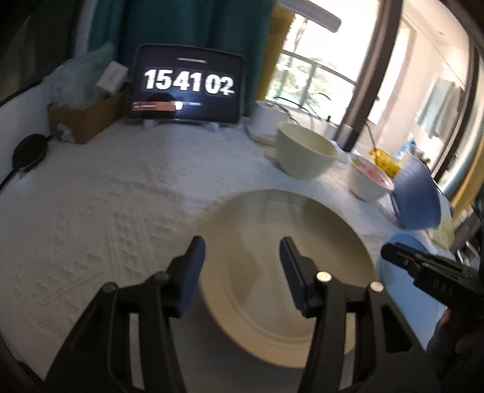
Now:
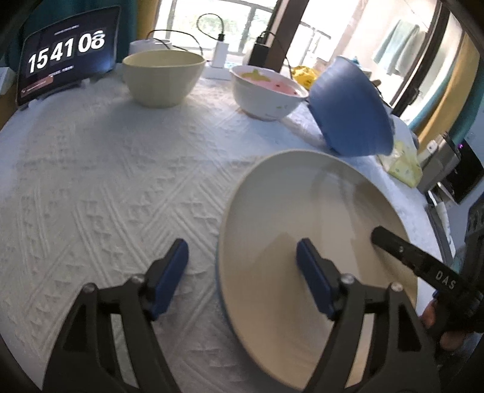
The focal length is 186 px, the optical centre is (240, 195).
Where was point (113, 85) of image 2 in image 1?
[246, 141]
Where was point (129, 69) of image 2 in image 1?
[294, 144]
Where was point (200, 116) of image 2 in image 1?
[332, 194]
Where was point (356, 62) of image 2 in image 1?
[414, 143]
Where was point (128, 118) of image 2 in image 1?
[284, 185]
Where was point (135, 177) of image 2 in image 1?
[316, 240]
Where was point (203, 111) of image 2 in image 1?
[331, 189]
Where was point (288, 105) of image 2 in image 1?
[384, 194]
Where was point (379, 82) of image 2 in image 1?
[428, 160]
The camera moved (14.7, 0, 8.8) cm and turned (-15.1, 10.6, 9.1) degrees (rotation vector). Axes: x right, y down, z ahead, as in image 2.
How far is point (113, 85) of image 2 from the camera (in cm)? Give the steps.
In image 1: (246, 141)
Lens distortion: too large to triangulate
Estimated depth ~ 22.8 cm
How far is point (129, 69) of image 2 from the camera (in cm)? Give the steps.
In image 1: (294, 144)
Lens distortion: too large to triangulate
Estimated depth ~ 15.1 cm
